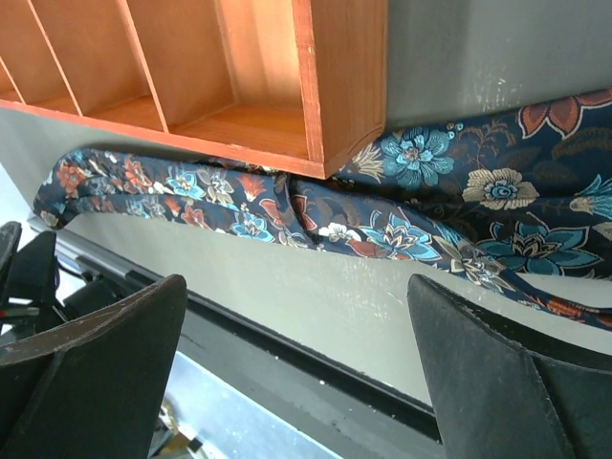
depth reading for the spot at pixel <165, 382> (mm) = 127
depth of the spot at pixel <296, 59> (mm) = 166
viewer distance to the spot at pixel <181, 300> (mm) = 141
estimated depth of the spot at pixel <199, 173> (mm) = 244
